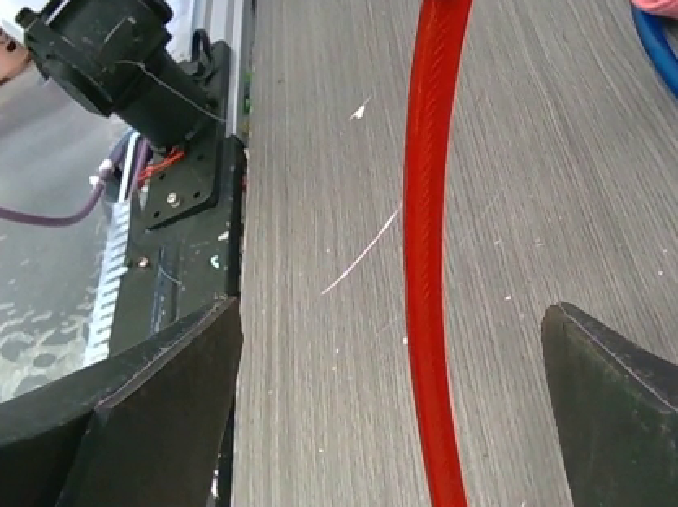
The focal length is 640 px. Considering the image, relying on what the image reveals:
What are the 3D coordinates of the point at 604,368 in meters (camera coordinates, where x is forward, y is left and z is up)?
(0.101, -0.043, -0.019)

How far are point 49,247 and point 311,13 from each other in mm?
311

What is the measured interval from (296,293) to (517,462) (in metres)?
0.176

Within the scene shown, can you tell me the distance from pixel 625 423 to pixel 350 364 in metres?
0.265

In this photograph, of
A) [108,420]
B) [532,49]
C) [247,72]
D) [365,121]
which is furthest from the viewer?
[247,72]

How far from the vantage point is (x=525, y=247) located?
32.8 cm

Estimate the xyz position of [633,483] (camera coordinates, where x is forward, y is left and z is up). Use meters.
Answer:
(0.089, -0.043, -0.033)

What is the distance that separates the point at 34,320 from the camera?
0.540 meters

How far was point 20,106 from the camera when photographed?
80.3cm

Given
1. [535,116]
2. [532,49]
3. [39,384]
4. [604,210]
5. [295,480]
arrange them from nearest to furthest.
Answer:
[604,210], [295,480], [535,116], [532,49], [39,384]

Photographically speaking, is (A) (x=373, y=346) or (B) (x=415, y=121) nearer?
(B) (x=415, y=121)

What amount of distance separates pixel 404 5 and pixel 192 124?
19.4cm

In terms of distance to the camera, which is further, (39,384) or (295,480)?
(39,384)

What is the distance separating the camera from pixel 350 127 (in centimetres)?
45.3

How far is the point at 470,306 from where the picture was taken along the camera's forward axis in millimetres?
329

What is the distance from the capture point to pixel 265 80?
54.5 cm

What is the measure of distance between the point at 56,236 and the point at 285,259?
0.278 m

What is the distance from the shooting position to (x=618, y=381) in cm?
9.4

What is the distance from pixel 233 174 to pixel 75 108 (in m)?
0.310

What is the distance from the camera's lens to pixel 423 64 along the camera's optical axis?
0.161 m

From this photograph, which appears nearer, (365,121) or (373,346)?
(373,346)

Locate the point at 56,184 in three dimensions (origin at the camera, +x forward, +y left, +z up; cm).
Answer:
(64.9, 27.5, 6.8)

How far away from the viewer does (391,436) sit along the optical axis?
0.319 meters
